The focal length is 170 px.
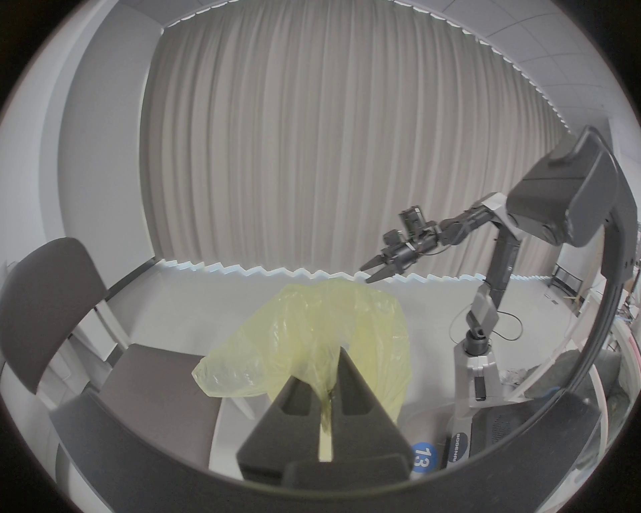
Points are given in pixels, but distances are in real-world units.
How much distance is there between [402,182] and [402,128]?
44.0 centimetres

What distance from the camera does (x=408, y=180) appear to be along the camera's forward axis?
124.2 centimetres

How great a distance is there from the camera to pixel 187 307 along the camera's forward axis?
1058 millimetres

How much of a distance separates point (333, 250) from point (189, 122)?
1.75m

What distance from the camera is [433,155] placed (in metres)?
1.14

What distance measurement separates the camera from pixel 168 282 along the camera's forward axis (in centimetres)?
128.2

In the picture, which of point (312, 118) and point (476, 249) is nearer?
point (312, 118)

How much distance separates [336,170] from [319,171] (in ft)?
0.44

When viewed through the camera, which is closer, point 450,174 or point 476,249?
point 450,174

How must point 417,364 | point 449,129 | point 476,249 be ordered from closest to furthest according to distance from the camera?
point 417,364 → point 449,129 → point 476,249

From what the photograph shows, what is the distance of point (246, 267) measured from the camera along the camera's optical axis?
158.1 cm

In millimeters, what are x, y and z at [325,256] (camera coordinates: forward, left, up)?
(1542, -35, 7)

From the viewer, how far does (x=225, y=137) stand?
3.734ft

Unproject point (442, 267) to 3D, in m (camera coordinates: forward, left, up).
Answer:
(1.582, -1.268, -0.104)

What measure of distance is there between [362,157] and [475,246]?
1.53 meters

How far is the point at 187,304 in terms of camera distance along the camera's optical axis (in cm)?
108.9

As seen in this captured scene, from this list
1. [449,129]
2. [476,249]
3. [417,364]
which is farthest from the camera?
[476,249]

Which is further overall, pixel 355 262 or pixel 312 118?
pixel 355 262

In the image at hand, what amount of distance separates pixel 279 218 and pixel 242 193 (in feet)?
1.24

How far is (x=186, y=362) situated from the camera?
337 mm

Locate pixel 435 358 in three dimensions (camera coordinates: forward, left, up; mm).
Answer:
(818, -677, -608)

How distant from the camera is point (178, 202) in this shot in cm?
128.7

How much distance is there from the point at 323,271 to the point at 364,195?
76.2cm
